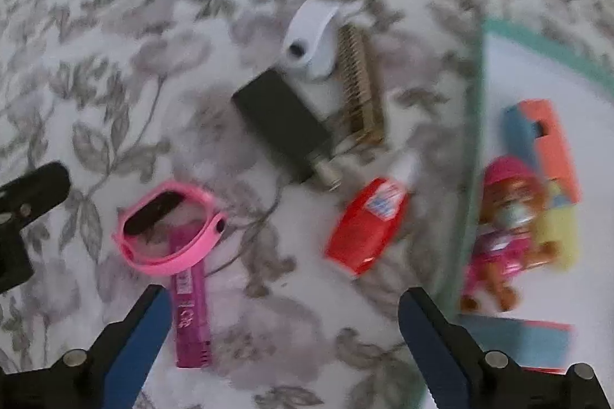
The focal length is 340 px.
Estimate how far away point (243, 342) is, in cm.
17.2
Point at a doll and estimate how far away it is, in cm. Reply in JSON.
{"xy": [504, 225], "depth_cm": 14.3}
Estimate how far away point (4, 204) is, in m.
0.089
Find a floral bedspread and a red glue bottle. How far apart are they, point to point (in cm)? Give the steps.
Floral bedspread: at (68, 39), depth ≈ 26.4 cm
Red glue bottle: at (368, 230), depth ≈ 16.3 cm
Difference across the image ≈ 31.0 cm
Depth difference = 26.4 - 16.3 = 10.1 cm
Straight-line distance = √(difference across the image² + depth difference²) = √(31.0² + 10.1²) = 32.6 cm
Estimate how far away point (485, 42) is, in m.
0.171
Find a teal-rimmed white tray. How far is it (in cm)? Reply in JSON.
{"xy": [479, 116], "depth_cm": 16.4}
